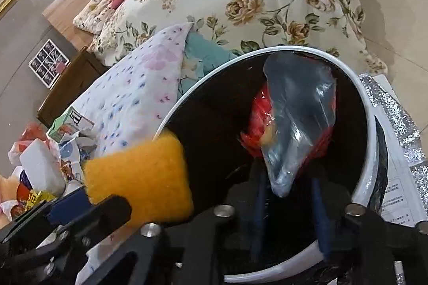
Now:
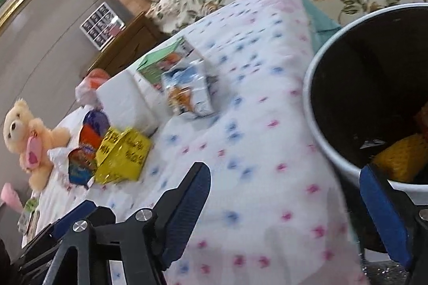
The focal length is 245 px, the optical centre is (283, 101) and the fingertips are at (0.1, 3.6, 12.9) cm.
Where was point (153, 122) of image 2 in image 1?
[59, 184]
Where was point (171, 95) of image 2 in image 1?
[59, 166]
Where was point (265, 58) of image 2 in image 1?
[122, 128]
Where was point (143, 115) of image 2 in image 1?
[51, 178]
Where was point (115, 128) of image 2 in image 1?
[34, 191]
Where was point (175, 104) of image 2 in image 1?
[63, 174]
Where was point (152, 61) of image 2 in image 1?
[56, 128]
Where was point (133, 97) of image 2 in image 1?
[43, 163]
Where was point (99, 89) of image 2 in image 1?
[22, 155]
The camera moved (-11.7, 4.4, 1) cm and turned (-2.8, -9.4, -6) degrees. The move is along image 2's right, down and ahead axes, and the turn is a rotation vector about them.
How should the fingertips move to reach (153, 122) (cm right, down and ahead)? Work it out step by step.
In image 1: (59, 184)
Lens distortion: too large to triangulate
Depth ≈ 24.2 cm
Right of the camera ≈ -14.3 cm
Down from the camera ≈ 2.3 cm
From the fingertips = (right, down, depth) − fingertips = (-14.3, 2.3, 24.2) − (0.1, 3.6, 12.9) = (-14.4, -1.3, 11.3) cm
Between the fingers? no
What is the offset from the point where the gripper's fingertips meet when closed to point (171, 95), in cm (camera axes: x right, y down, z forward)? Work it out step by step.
In image 1: (59, 166)
Lens distortion: too large to triangulate
Depth ≈ 21.3 cm
Right of the camera ≈ -10.5 cm
Down from the camera ≈ -0.6 cm
From the fingertips = (right, down, depth) − fingertips = (-10.5, -0.6, 21.3) − (0.1, 3.6, 12.9) = (-10.6, -4.2, 8.4) cm
Between the fingers? no
